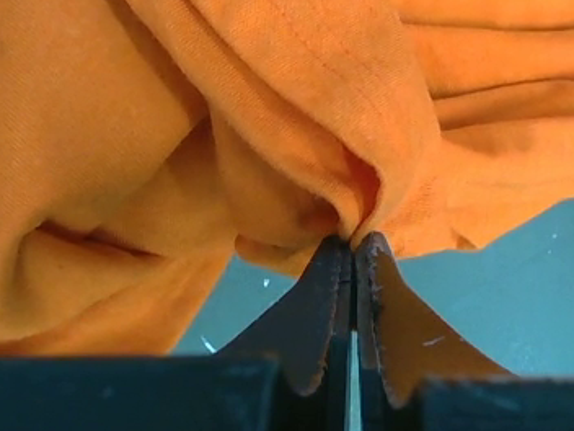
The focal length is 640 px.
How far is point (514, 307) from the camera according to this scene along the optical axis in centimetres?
24.1

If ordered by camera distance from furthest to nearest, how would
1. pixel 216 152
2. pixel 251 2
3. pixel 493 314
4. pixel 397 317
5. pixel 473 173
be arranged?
1. pixel 493 314
2. pixel 473 173
3. pixel 216 152
4. pixel 251 2
5. pixel 397 317

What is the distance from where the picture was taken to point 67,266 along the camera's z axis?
13.7 cm

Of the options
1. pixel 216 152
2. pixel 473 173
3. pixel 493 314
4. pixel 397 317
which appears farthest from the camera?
pixel 493 314

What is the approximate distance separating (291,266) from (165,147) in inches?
1.67

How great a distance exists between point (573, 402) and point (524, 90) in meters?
0.18

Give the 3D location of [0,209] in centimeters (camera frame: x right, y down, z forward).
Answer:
(-5.2, -0.1, 12.1)

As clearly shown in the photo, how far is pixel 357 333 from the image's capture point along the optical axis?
9.2cm

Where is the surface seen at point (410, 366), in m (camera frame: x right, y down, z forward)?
(0.014, 0.018, 0.075)

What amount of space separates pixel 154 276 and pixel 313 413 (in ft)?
0.40

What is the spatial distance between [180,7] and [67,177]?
1.50 inches

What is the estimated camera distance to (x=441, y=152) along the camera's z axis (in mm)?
171

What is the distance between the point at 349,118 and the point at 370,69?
0.038ft

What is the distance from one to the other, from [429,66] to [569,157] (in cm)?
5.2

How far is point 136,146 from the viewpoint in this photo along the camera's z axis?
0.13m

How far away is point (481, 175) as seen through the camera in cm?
17.8

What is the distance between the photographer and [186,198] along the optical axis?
0.15m

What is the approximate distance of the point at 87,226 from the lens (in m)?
0.14

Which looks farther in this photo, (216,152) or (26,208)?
(216,152)

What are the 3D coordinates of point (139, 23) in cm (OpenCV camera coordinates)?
(-2.8, -3.7, 12.4)

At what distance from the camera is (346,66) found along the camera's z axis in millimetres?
122

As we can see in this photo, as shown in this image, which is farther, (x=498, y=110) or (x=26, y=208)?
(x=498, y=110)
